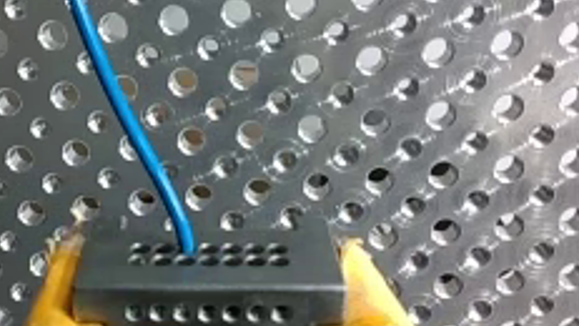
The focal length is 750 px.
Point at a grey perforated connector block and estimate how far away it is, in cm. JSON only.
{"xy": [246, 294], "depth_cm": 11.3}
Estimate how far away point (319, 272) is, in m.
0.12
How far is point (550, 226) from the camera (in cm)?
24.8
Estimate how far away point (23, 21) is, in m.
0.24
